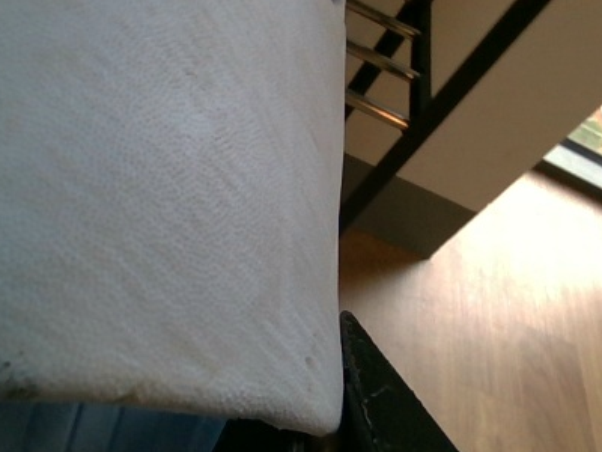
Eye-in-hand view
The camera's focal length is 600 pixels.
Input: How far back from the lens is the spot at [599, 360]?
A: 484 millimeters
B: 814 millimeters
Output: B: 814 millimeters
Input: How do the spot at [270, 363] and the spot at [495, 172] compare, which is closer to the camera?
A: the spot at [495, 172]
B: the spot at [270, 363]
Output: B: the spot at [270, 363]
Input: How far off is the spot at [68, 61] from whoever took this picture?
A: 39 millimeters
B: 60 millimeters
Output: B: 60 millimeters
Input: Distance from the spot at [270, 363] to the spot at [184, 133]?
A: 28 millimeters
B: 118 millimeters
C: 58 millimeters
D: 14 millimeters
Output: A: 28 millimeters
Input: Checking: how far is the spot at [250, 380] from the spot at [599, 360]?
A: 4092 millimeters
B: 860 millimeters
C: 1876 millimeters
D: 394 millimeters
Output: B: 860 millimeters
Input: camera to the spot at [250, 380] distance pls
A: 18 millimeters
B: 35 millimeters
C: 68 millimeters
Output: C: 68 millimeters
